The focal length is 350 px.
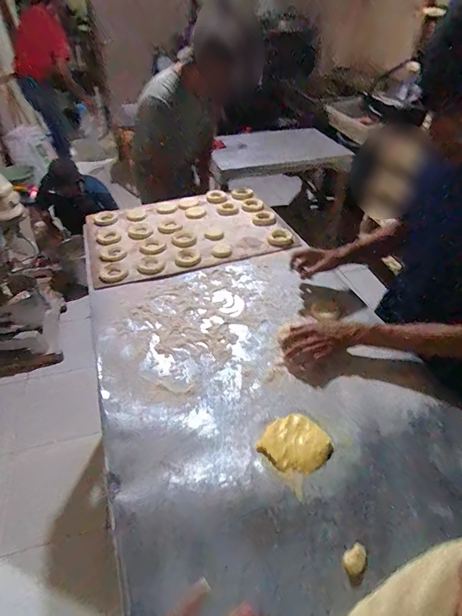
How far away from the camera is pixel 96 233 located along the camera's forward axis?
108.3cm

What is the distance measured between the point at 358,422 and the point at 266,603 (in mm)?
304

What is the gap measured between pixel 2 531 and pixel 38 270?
137.5cm

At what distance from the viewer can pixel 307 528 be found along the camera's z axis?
50.3 centimetres

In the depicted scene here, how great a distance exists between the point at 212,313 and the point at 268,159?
1.739 meters

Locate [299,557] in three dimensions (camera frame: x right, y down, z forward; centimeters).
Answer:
(9.4, 34.0, 47.8)

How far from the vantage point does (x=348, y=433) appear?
0.601 metres

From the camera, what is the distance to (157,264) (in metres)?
0.989

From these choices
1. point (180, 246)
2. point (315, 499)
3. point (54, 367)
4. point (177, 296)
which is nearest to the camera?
point (315, 499)

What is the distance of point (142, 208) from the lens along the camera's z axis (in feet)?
3.927

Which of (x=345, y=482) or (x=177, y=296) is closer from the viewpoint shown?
(x=345, y=482)

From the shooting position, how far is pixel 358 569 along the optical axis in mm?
466

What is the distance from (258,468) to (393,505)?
0.670 ft

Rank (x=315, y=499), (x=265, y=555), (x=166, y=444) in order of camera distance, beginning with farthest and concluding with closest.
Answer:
(x=166, y=444), (x=315, y=499), (x=265, y=555)

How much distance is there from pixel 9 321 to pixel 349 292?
5.382 ft

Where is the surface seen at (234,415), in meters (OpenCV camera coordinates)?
(0.006, 0.196, 0.641)

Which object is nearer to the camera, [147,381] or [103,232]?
[147,381]

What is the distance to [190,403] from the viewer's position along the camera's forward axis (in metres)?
0.665

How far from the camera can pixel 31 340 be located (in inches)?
73.44

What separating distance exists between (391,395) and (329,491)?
226mm

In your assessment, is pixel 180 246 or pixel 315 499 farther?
pixel 180 246

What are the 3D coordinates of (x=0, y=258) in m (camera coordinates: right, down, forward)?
(-1.262, -0.272, 1.922)

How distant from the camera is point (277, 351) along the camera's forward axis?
2.435ft
